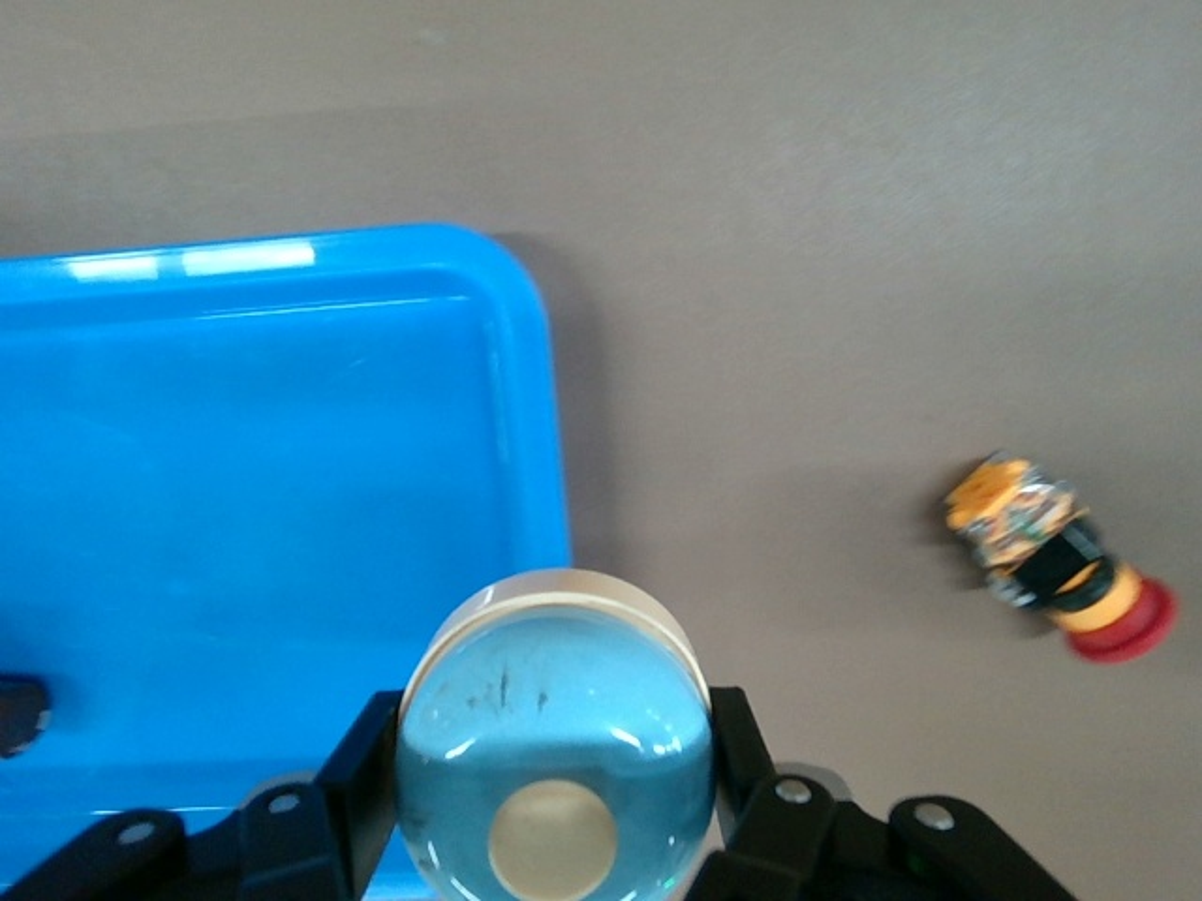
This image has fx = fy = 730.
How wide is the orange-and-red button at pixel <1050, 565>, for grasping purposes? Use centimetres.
Approximately 3.8 cm.
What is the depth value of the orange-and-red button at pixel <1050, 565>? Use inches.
Approximately 9.8 in.
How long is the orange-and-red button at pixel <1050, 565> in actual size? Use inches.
Approximately 3.3 in.
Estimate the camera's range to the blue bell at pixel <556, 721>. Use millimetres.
Approximately 117 mm.
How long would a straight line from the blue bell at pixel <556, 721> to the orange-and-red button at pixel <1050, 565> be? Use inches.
Approximately 8.2 in.
